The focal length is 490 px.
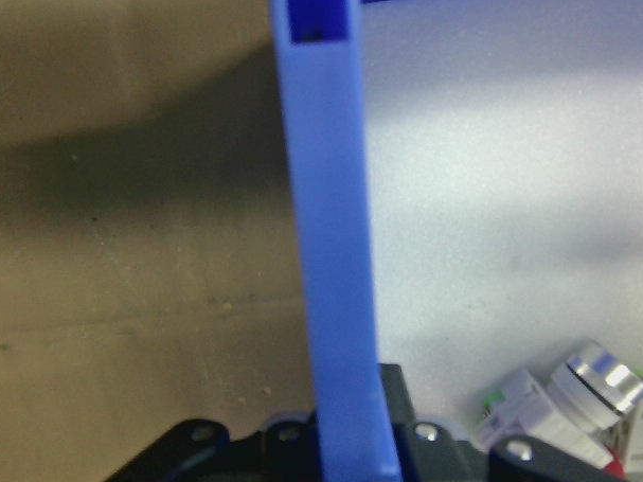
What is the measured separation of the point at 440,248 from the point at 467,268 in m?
0.013

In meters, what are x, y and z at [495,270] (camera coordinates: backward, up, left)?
(-0.183, -0.011, -0.065)

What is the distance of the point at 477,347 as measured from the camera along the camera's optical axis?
192 millimetres

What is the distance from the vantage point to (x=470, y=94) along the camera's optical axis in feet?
0.551

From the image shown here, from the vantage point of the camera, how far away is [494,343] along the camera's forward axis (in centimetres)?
19.1

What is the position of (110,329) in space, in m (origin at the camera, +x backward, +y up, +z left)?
(-0.233, -0.042, 0.100)

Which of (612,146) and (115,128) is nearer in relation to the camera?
(612,146)

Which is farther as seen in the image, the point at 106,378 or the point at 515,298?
the point at 106,378

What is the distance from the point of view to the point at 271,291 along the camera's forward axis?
233 mm

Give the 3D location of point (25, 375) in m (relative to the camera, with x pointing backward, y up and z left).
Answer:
(-0.238, -0.066, 0.144)

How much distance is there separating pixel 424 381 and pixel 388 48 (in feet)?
0.420

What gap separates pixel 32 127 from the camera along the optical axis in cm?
20.1

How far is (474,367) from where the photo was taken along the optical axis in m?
0.195

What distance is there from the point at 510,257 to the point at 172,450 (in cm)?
13.2

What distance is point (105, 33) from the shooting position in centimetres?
19.2

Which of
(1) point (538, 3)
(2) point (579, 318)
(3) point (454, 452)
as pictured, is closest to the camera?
(3) point (454, 452)

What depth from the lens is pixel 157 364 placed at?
241mm

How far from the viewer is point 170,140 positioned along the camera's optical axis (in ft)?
0.679

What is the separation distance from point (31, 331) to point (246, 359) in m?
0.102

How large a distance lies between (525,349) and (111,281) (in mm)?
181

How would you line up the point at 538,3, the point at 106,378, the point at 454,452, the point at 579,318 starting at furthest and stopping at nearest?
the point at 106,378 > the point at 579,318 > the point at 538,3 > the point at 454,452

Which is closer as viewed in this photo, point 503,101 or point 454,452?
point 454,452

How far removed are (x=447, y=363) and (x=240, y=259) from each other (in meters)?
0.101
